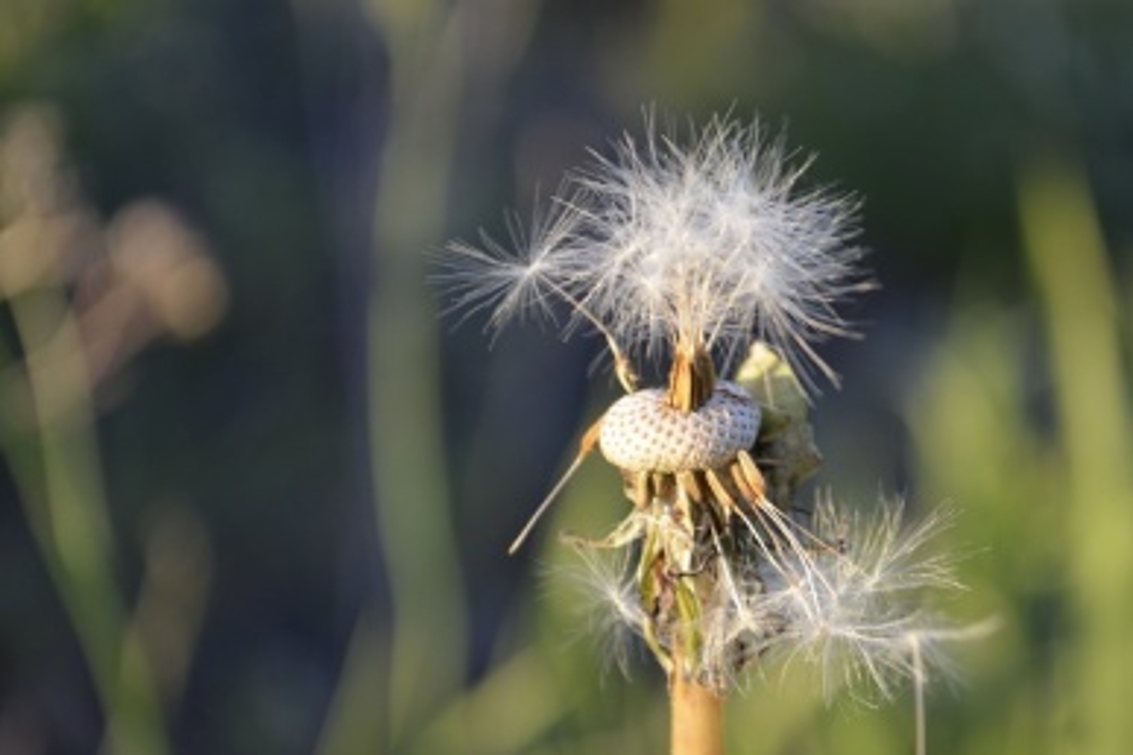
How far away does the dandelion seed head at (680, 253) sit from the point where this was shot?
198 mm or so.
